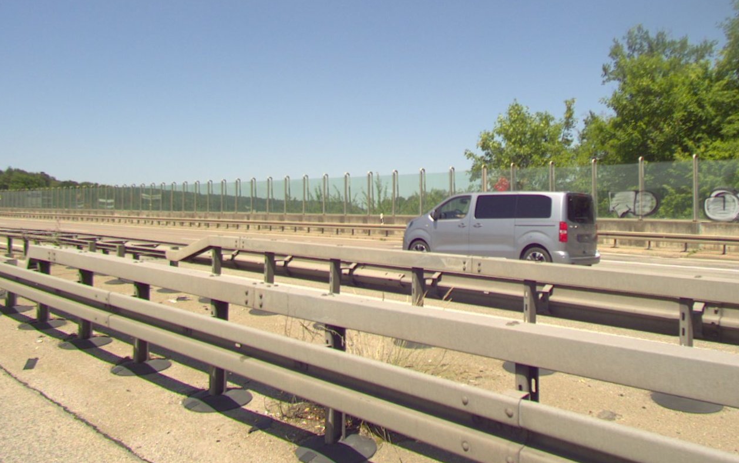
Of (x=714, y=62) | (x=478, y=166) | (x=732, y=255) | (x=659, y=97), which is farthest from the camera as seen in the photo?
(x=478, y=166)

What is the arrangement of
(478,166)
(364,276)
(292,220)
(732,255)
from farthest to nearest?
(292,220) → (478,166) → (732,255) → (364,276)

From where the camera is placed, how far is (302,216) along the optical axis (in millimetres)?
38330

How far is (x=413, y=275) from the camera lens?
21.7ft

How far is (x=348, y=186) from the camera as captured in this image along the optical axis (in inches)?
1390

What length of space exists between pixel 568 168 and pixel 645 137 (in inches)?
192

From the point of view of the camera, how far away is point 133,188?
56746 millimetres

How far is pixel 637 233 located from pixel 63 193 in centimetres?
7130

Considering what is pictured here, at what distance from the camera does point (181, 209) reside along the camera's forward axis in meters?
49.5

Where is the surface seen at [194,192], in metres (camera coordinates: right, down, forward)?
(-14.06, -3.13, 48.23)

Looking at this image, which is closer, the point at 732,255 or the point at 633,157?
the point at 732,255

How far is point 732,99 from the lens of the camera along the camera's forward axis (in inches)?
908

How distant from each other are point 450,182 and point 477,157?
3368 mm

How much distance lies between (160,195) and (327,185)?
72.6ft

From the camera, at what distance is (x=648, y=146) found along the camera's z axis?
24.9 metres

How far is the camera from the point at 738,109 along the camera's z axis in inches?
924

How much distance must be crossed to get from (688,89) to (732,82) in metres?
1.91

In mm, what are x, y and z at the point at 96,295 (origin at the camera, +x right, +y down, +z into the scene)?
(-4315, 961, 9720)

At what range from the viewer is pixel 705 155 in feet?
77.2

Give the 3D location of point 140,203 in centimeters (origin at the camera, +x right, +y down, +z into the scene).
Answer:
(-2098, -257, 5564)

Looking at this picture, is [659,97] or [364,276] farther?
[659,97]

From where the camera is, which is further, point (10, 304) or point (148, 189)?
point (148, 189)

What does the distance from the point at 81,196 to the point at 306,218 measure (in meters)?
38.5
